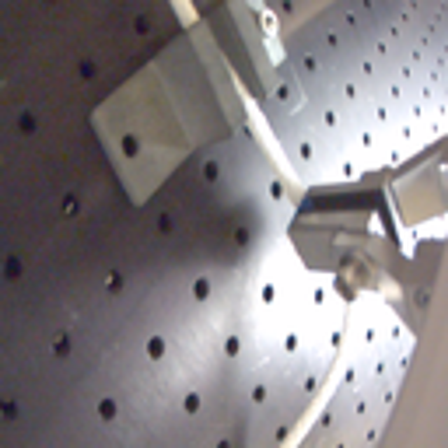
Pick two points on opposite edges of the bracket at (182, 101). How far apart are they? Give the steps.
True span ≈ 6.3 cm
Edges: (108, 160), (268, 35)
Span in pixels = √((268 − 108)² + (160 − 35)²) = 203 px
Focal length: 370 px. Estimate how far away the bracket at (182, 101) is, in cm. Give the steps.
Depth = focal length × true span ÷ span in pixels = 370 × 6.3 ÷ 203 = 11.5 cm
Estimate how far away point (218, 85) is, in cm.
10.9
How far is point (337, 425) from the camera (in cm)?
19.4
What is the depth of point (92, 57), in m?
0.113
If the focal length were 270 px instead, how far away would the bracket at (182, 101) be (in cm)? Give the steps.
Depth = focal length × true span ÷ span in pixels = 270 × 6.3 ÷ 203 = 8.4 cm
